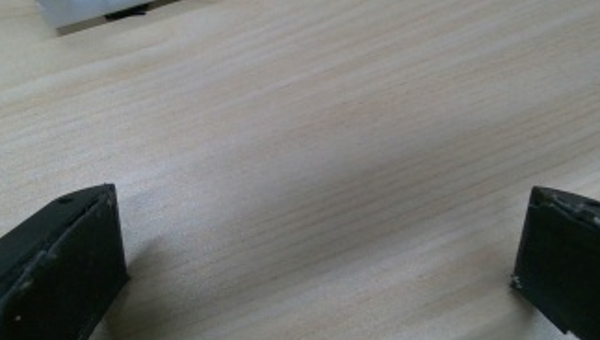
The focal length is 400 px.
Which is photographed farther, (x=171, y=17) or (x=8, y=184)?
(x=171, y=17)

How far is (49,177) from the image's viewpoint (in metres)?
0.111

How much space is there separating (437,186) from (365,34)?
0.059 m

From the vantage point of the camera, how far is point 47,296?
0.061 meters

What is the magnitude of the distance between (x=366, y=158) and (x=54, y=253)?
0.082 m

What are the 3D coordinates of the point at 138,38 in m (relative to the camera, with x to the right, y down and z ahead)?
(-0.054, -0.044, 0.134)

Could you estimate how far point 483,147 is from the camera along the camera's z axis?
122 mm

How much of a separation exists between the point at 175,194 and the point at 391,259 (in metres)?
0.061

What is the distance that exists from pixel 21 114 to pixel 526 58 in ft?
0.535

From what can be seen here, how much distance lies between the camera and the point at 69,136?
11.7cm

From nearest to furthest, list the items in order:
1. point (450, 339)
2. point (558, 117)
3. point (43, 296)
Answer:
point (43, 296)
point (450, 339)
point (558, 117)

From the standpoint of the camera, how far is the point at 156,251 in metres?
0.104

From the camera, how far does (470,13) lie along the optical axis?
145mm

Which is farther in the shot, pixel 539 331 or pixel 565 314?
pixel 539 331

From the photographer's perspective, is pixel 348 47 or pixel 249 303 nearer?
pixel 249 303

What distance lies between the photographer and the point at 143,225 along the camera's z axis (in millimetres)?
106

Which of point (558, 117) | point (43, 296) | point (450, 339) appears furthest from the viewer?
point (558, 117)

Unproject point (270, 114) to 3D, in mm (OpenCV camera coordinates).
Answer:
(-9, -17, 123)

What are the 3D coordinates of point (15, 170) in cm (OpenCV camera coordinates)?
(-8.1, 0.0, 11.2)

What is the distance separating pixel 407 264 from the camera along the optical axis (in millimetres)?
105

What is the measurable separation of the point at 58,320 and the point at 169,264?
0.039 meters

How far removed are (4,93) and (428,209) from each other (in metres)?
0.133

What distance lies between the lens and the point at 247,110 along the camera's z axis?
4.87 inches
